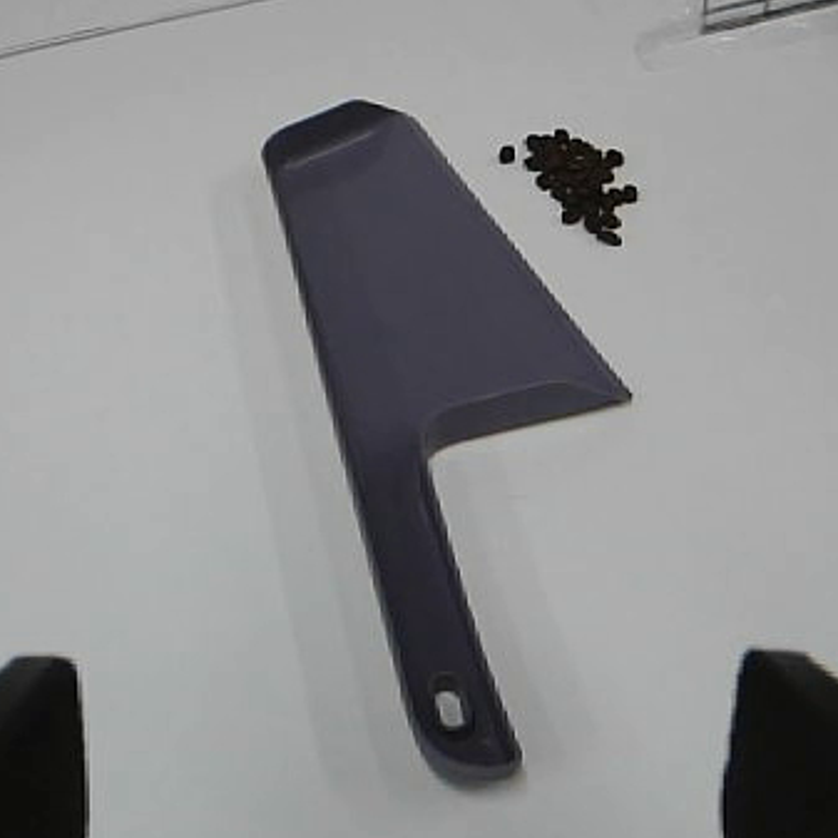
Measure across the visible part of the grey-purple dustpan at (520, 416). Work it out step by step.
Real span ≈ 11.7 cm
Edge pixels: (344, 463), (628, 389)
Span in pixels = √((628 - 344)² + (463 - 389)²) = 293 px
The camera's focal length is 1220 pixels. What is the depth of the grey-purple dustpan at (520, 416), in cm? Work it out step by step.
Depth = focal length × real span / span in pixels = 1220 × 11.7 / 293 = 48.7 cm
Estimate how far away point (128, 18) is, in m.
0.701
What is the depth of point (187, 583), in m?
0.445
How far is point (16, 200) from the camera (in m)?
0.600
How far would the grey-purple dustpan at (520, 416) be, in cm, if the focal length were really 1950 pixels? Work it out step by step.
Depth = focal length × real span / span in pixels = 1950 × 11.7 / 293 = 77.9 cm
